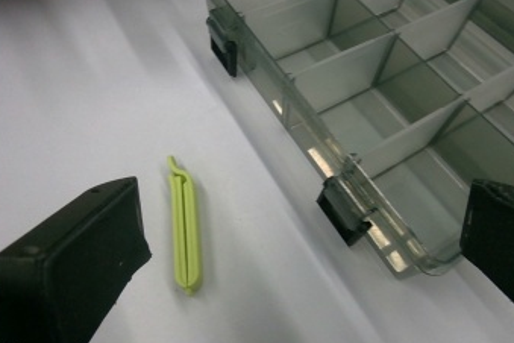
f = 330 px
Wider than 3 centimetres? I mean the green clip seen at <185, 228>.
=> no
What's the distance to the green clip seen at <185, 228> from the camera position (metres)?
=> The camera is 0.150 metres from the green clip seen at <185, 228>.
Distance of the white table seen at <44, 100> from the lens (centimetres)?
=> The camera is 19.4 centimetres from the white table seen at <44, 100>.
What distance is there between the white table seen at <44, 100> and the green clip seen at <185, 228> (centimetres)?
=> Best guess: 12.5 centimetres.
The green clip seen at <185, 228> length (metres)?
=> That's around 0.059 metres.
